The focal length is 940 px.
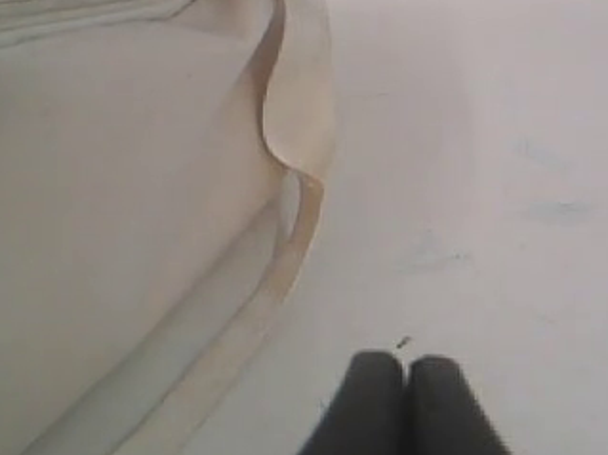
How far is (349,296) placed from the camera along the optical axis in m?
0.38

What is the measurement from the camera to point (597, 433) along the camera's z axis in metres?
0.31

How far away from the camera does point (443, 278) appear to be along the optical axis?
379 mm

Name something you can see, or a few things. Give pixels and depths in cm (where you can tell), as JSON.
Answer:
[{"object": "bag", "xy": [27, 139], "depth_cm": 25.4}, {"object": "strap", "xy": [298, 46]}]

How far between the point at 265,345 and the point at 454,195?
0.12 m

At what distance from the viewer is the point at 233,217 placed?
36.5 cm

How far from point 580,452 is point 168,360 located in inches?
5.94

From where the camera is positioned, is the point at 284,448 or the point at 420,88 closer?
the point at 284,448

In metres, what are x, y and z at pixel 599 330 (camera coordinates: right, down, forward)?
(0.110, 0.039, 0.345)

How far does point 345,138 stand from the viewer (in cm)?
47.3

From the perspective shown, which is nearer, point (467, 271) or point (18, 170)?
point (18, 170)

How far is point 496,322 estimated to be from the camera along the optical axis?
355 mm

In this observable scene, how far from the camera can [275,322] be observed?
1.216ft

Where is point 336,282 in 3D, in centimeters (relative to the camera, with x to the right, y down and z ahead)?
(1.3, 2.3, 38.5)

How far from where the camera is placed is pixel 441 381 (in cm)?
10.8

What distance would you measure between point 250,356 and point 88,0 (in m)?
0.15

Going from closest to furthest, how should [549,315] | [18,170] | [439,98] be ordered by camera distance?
[18,170], [549,315], [439,98]

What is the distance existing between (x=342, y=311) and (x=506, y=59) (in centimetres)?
22.2
